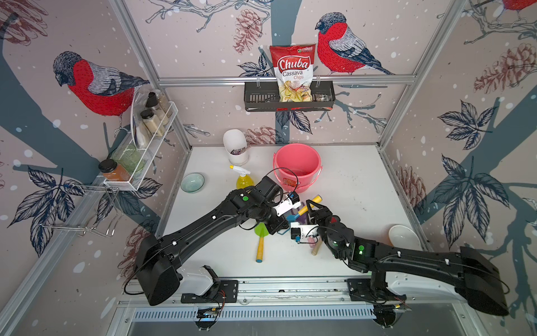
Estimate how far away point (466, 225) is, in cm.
73.7
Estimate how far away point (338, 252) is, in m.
0.59
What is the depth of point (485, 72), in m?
0.65
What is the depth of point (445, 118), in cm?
80.7
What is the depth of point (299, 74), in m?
0.85
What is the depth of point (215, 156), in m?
1.20
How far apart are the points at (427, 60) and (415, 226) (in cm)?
74.5
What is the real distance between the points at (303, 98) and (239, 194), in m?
0.54
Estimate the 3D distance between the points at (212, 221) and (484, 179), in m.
0.86
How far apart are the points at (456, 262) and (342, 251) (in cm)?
25.2
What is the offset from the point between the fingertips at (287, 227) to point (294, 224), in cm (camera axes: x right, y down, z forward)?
2.0, -2.8, -6.3
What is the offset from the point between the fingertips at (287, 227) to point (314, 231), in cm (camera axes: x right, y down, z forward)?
8.7, -0.3, -5.3
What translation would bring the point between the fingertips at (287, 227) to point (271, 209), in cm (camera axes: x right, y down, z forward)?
-5.5, -8.5, -8.6
